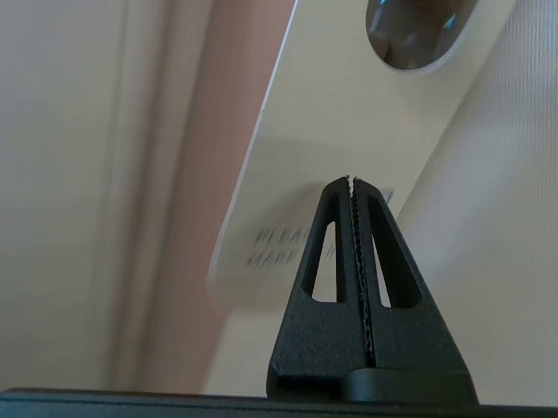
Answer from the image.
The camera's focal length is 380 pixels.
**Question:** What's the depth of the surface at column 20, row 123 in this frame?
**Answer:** 18 inches

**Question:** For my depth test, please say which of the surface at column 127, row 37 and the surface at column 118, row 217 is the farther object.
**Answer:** the surface at column 118, row 217

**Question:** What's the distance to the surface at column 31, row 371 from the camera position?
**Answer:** 26 inches

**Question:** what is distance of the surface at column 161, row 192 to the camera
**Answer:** 25 inches

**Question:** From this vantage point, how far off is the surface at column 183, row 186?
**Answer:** 25 inches

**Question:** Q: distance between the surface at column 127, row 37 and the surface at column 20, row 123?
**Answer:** 6 inches

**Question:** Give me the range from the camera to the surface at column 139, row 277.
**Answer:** 29 inches

